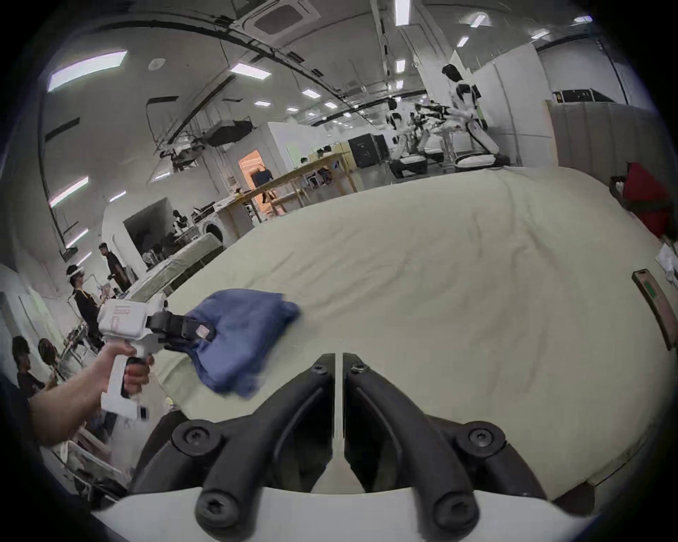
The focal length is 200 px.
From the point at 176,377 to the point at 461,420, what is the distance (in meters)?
0.441

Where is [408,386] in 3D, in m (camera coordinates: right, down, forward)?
(0.065, 0.108, 0.161)

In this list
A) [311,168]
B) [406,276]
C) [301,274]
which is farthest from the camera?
[311,168]

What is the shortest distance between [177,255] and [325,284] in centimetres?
185.1

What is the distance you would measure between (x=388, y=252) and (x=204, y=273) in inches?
34.48

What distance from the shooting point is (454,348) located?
0.174 m

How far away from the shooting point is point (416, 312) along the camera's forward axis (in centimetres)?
23.5

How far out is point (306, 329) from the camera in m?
0.278

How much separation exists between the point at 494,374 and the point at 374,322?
0.153 meters

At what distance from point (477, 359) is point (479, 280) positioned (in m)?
0.125

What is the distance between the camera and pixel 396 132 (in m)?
2.926

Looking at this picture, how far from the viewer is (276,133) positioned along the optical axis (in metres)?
5.741

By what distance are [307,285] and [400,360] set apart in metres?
0.241

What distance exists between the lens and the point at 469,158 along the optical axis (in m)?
1.759

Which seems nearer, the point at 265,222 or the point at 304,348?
the point at 304,348

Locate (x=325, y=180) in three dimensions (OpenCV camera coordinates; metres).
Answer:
(-0.450, -2.990, 6.119)

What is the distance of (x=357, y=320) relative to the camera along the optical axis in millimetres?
261

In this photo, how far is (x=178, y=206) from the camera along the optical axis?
5.334 meters

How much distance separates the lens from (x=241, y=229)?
2628 millimetres

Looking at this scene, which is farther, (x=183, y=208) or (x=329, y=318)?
(x=183, y=208)

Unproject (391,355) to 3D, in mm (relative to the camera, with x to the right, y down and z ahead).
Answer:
(55, 90, 198)

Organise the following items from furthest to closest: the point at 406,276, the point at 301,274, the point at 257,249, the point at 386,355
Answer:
the point at 257,249, the point at 301,274, the point at 406,276, the point at 386,355

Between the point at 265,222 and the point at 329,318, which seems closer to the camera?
the point at 329,318
